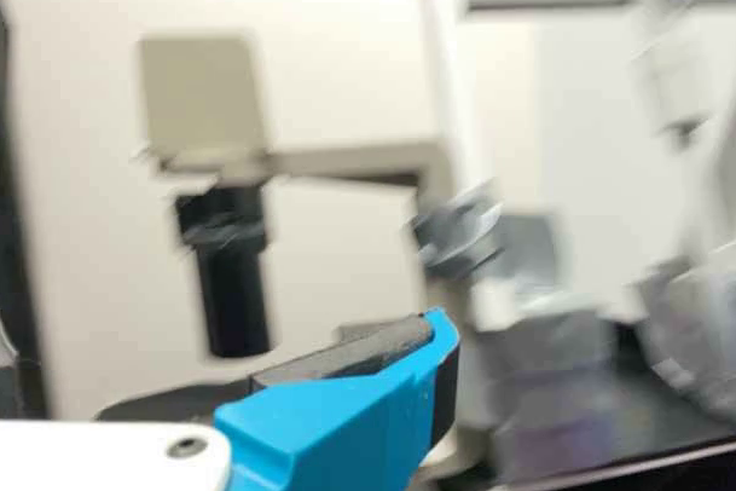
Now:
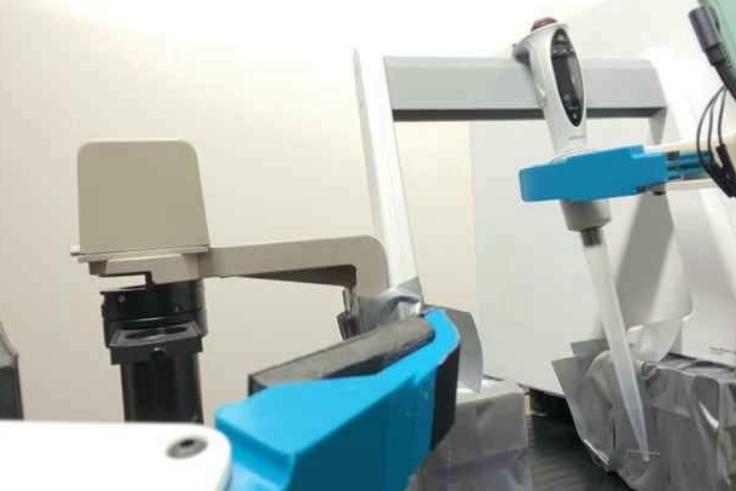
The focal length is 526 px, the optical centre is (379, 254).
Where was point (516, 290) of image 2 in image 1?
[584, 214]
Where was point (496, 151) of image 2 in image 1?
[566, 63]
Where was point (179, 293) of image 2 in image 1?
[244, 197]
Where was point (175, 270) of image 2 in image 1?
[242, 170]
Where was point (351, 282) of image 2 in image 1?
[418, 188]
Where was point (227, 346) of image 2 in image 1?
[284, 277]
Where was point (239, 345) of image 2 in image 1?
[296, 276]
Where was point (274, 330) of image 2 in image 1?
[329, 262]
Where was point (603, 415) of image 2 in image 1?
[680, 338]
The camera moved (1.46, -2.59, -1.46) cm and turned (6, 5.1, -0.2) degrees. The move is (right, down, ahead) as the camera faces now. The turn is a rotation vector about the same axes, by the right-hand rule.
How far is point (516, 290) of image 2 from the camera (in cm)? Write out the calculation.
Match in image 1: (584, 214)
Lens distortion: small
Without the rotation = (584, 214) rotated by (-6, -5.1, 0.2) degrees = (531, 270)
Disparity in y = 270 - 290 = -20 px
Pixels from centre = 270 - 254 = 16 px
Depth = (focal length × move down - pixels from centre × move ahead) / disparity = (526 × (-2.59) - 16 × (-1.46)) / (-20) = (-1362.34 - (-23.36)) / (-20) = -1338.98 / (-20) = 66.9 cm
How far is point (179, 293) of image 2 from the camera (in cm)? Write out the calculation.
Match in image 1: (244, 197)
Lens distortion: small
Without the rotation = (244, 197) rotated by (-6, -5.1, 0.2) degrees = (194, 251)
Disparity in y = 251 - 293 = -42 px
Pixels from centre = 251 - 254 = -3 px
Depth = (focal length × move down - pixels from centre × move ahead) / disparity = (526 × (-2.59) - (-3) × (-1.46)) / (-42) = (-1362.34 - 4.38) / (-42) = -1366.72 / (-42) = 32.5 cm
